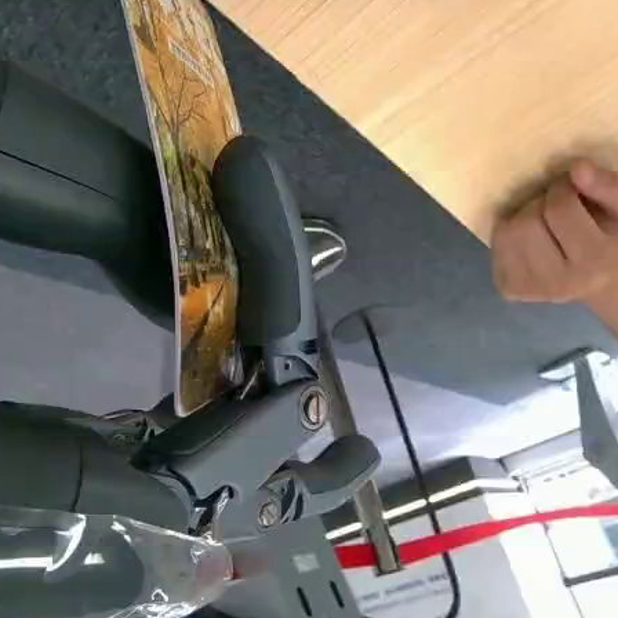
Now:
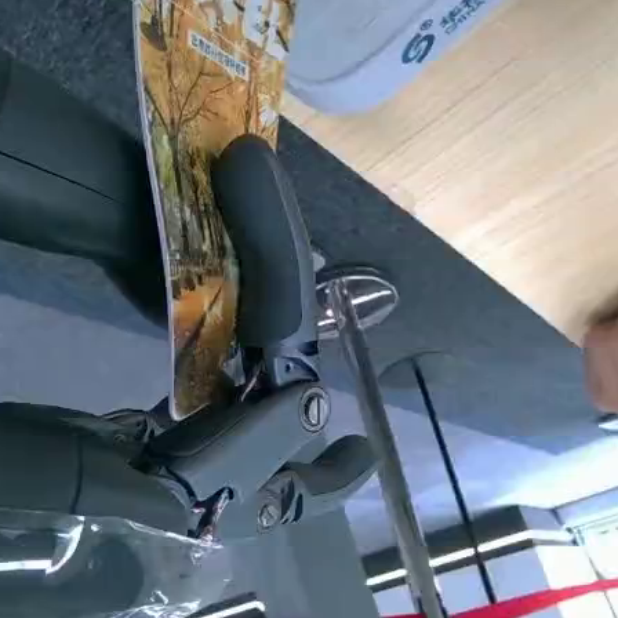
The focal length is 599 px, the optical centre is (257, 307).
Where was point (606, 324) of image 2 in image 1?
[509, 217]
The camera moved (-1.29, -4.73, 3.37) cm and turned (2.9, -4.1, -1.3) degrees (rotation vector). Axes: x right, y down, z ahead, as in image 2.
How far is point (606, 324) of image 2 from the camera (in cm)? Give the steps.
In image 1: (509, 217)
Lens distortion: small
With the camera's turn undone = (509, 217) rotated by (-2.9, 4.1, 1.3) degrees = (561, 252)
Shift in y = 252 - 324 = -72 px
Pixels from centre = 252 - 307 = -55 px
Depth = (focal length × move down - pixels from centre × move ahead) / shift = (599 × (-4.73) - (-55) × 3.37) / (-72) = (-2833.27 - (-185.35)) / (-72) = -2647.92 / (-72) = 36.8 cm
